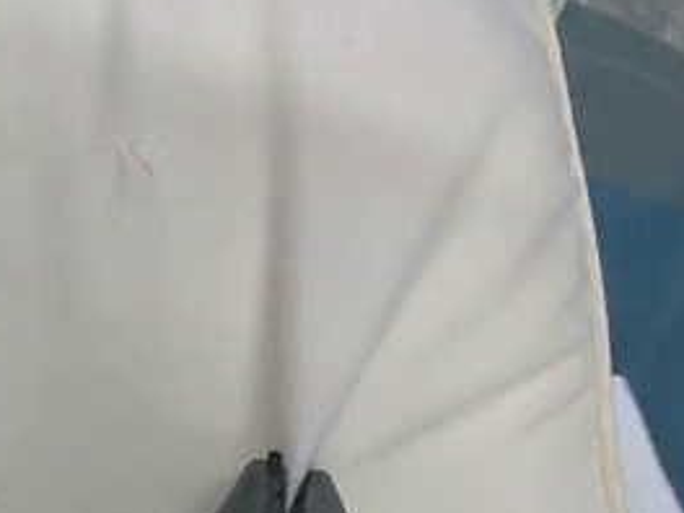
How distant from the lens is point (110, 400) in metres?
0.169

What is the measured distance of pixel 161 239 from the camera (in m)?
0.180

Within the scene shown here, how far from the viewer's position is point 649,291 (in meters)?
0.467

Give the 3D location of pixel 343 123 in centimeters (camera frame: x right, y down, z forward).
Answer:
(0.0, -2.4, 19.1)

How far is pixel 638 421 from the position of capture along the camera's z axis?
458mm

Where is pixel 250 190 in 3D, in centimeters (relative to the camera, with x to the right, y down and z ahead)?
(-1.7, -1.2, 18.5)

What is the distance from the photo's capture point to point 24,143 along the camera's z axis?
18.3cm

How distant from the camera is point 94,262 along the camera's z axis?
177 millimetres

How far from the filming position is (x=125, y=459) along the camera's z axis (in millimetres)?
166

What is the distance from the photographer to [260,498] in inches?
4.97

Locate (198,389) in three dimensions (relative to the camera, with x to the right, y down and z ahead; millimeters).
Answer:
(-24, 23, 170)

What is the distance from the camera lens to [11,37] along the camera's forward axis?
187 mm
